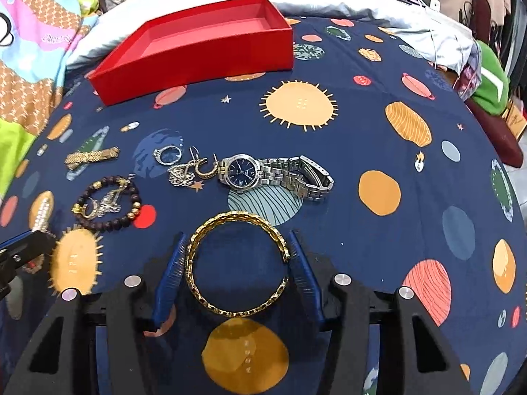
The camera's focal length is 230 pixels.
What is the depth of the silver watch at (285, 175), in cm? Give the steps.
True size ≈ 7.6 cm
Edge pixels: (219, 168), (333, 181)
Size in pixels = √((333 − 219)² + (181 − 168)²) = 115 px
Depth = focal length × true size / size in pixels = 230 × 7.6 / 115 = 15.2 cm
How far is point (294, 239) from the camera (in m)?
0.103
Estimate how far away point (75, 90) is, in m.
0.341
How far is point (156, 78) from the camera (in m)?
0.226
